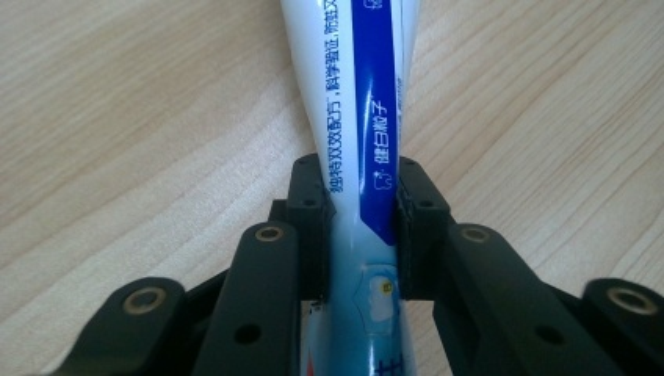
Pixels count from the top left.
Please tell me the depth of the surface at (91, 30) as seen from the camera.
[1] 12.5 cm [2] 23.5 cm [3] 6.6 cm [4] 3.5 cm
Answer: [1] 12.5 cm
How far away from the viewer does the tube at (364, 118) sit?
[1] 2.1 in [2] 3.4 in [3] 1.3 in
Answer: [2] 3.4 in
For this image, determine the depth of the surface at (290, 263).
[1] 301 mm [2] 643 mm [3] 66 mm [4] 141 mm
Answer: [3] 66 mm
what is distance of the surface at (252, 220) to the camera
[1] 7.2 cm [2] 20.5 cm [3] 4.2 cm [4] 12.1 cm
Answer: [4] 12.1 cm
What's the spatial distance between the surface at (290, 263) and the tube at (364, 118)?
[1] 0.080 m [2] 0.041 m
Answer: [2] 0.041 m
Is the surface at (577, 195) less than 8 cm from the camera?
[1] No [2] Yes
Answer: [1] No
